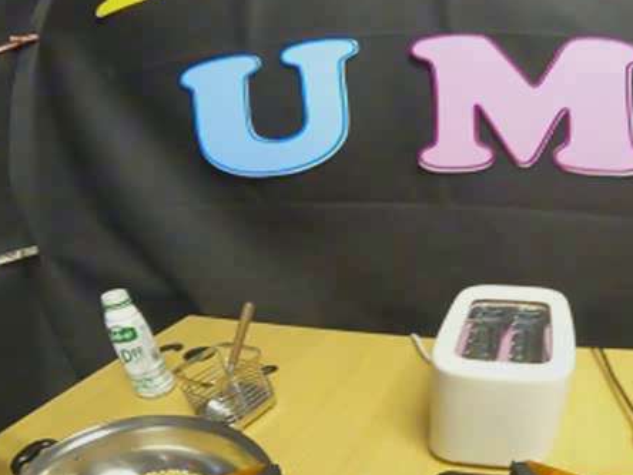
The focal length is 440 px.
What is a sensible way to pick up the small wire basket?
Grip it by its upright handle and lift gently, so that anything resting inside does not tip out.
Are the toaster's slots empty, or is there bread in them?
The toaster's slots look empty, with no bread in them.
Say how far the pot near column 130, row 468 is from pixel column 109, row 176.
69.5 centimeters
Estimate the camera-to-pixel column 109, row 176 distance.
83.1 centimeters
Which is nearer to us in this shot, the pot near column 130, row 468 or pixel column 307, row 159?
the pot near column 130, row 468
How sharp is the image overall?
The image is somewhat soft and grainy, with fine details such as small label text smeared.
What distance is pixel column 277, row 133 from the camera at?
76.2 centimeters
